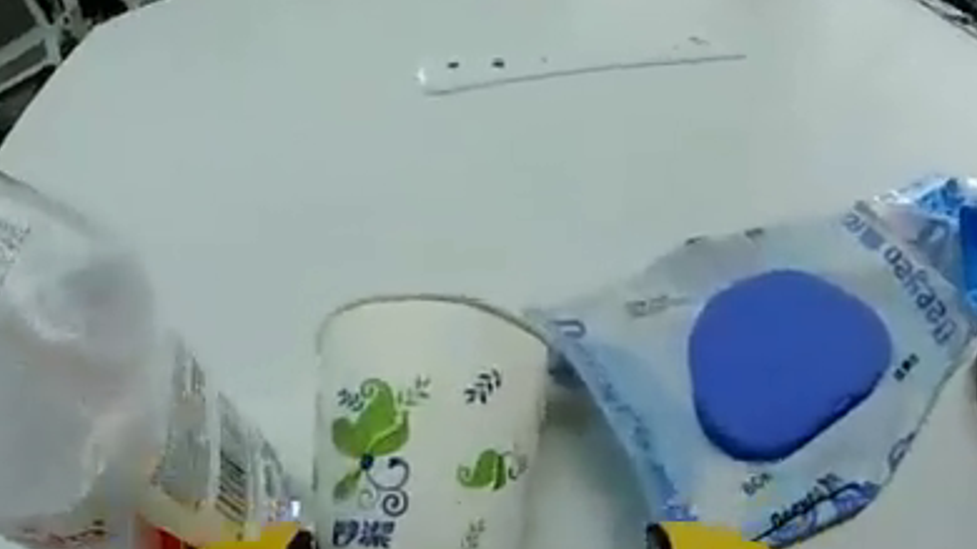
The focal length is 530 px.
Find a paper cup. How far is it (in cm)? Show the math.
Position in the image: (429, 382)
Edge pixels: (317, 446), (532, 460)
Size in pixels = sqrt((532 - 317)^2 + (460 - 446)^2) = 215 px
Physical size: about 5.5 cm
Distance = focal length * physical size / size in pixels = 530 * 5.5 / 215 = 13.6 cm
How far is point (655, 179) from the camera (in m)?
0.277
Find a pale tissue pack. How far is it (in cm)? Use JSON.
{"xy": [797, 344], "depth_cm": 18.7}
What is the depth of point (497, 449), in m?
0.126
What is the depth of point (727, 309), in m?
0.200
